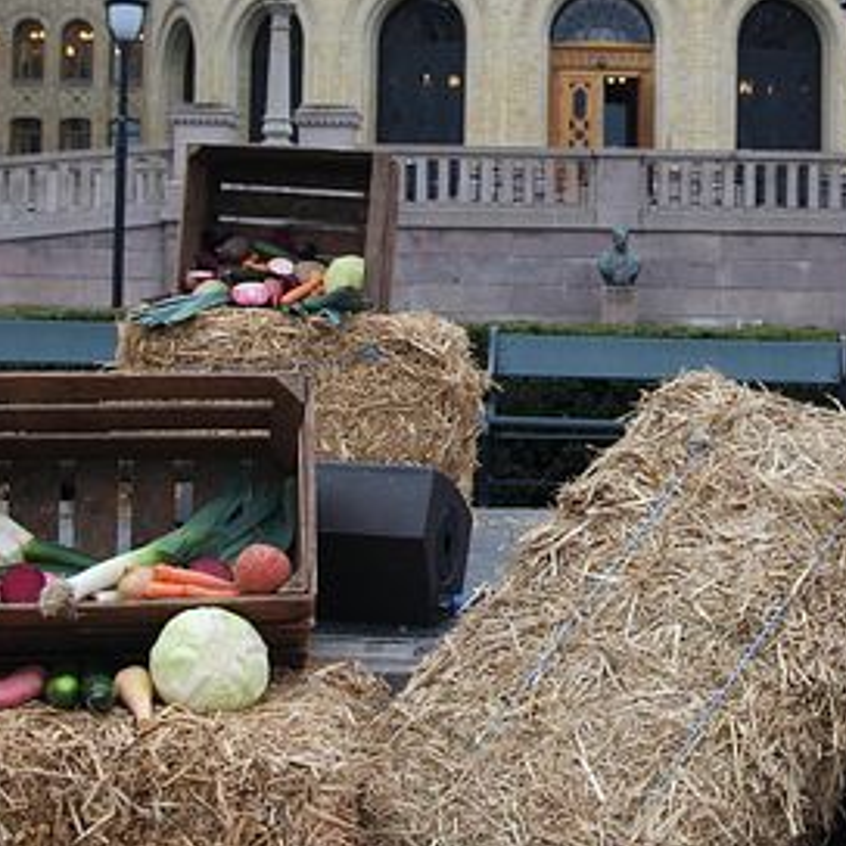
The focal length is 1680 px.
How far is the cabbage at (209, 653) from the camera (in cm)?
435.2
